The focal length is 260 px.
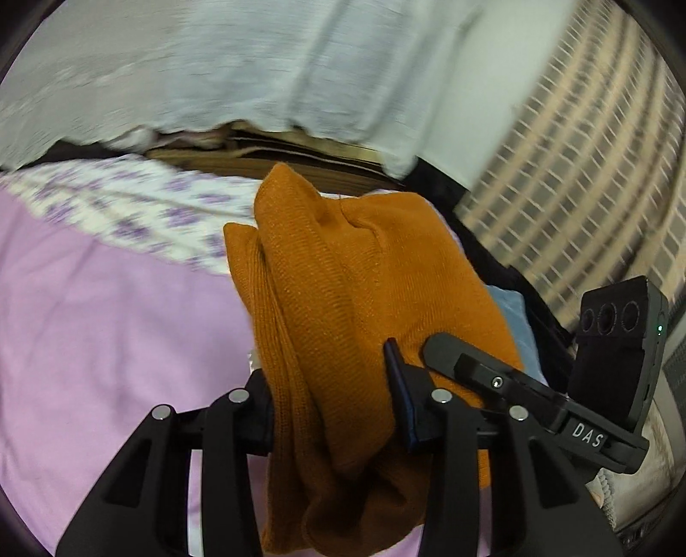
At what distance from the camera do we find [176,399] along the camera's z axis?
171 millimetres

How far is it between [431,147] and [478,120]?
0.200 metres

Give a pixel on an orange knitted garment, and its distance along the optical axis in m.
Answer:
[343,300], 0.092 m

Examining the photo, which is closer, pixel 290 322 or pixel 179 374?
pixel 290 322

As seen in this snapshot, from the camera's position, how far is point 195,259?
0.300 m

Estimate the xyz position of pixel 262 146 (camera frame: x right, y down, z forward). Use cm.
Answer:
(-18.0, -31.3, 53.4)

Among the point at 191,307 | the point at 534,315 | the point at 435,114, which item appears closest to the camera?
the point at 191,307

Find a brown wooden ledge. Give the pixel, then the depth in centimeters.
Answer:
(300, 161), 60.7 centimeters

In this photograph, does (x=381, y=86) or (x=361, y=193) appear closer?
(x=381, y=86)

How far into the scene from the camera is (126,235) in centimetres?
26.2

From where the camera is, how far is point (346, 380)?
0.084m

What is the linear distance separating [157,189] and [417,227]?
386mm

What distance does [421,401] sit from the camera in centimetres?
7.6

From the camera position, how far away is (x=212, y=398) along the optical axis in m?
0.187

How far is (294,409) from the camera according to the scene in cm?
7.9

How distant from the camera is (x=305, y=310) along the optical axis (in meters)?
0.087

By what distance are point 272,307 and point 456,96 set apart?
97.2 centimetres

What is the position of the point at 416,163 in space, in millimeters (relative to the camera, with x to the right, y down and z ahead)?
(261, -407, 811)

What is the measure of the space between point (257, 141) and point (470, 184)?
61.9 centimetres

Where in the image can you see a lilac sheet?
(107, 334)
